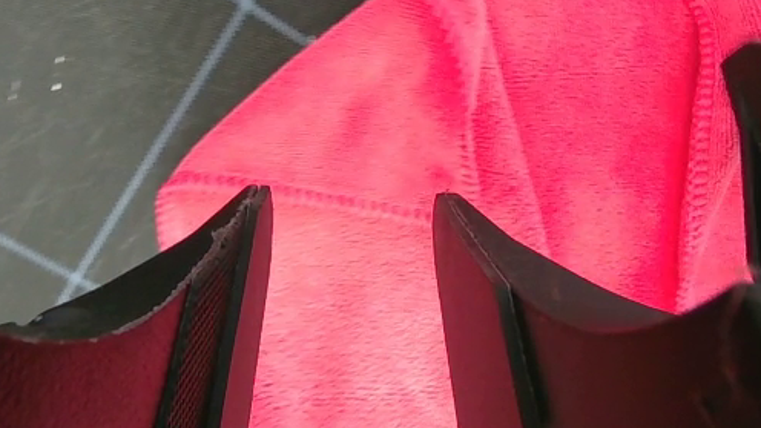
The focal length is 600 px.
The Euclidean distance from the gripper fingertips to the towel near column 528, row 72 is 8.8 cm.
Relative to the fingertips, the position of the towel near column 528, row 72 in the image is higher.
